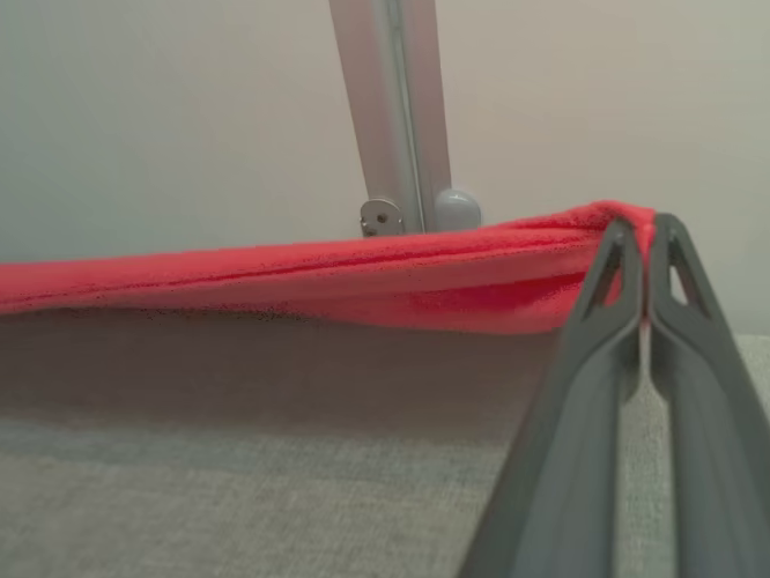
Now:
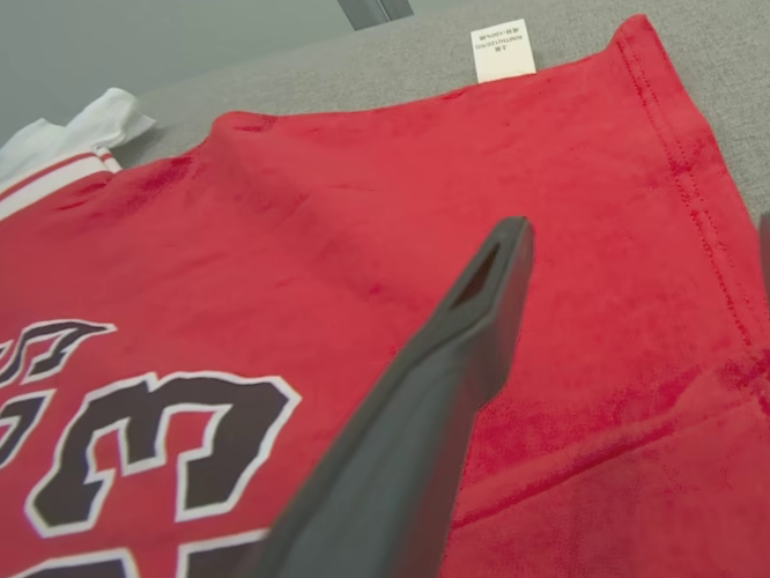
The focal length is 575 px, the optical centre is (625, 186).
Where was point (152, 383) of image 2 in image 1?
out of view
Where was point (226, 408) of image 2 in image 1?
out of view
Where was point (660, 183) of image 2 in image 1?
out of view
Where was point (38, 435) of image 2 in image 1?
out of view
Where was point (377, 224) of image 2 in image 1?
out of view
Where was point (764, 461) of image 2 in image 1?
out of view
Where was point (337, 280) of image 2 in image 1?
out of view
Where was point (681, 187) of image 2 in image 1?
out of view
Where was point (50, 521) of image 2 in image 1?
out of view
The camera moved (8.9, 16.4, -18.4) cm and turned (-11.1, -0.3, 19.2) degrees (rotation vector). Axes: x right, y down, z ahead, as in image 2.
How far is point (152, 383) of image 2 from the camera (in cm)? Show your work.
Same point in image 1: out of view, so can't triangulate
Estimated depth ≈ 16.8 cm
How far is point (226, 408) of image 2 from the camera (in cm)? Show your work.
Same point in image 1: out of view, so can't triangulate
Estimated depth ≈ 15.9 cm
